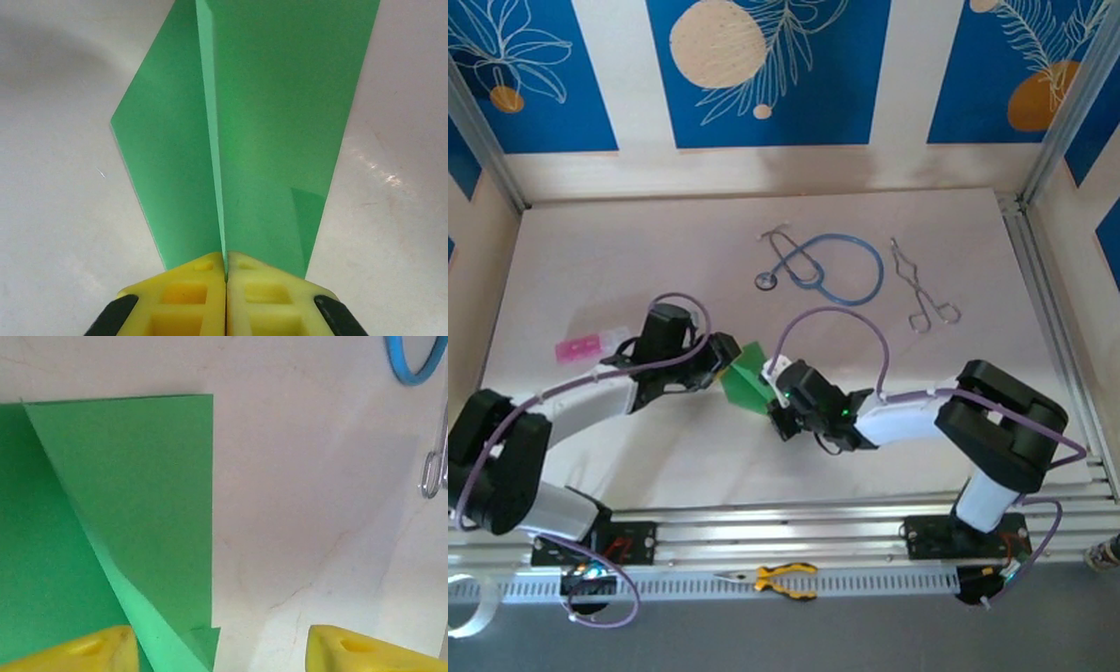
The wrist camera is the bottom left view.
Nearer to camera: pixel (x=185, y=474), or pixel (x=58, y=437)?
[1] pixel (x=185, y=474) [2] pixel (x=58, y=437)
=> [2]
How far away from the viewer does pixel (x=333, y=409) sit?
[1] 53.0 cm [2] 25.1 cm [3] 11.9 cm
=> [2]
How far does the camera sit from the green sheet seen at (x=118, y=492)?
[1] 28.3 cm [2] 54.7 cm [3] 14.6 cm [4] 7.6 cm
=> [3]
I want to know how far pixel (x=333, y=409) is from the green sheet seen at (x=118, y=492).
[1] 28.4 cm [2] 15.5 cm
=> [2]
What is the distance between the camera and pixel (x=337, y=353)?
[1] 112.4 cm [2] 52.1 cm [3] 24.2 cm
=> [3]
